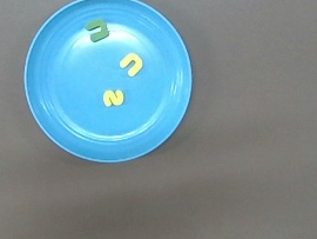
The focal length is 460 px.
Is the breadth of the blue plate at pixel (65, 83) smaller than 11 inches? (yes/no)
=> yes
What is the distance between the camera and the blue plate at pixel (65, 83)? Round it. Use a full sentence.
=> In camera coordinates, the blue plate at pixel (65, 83) has a depth of 55 centimeters.
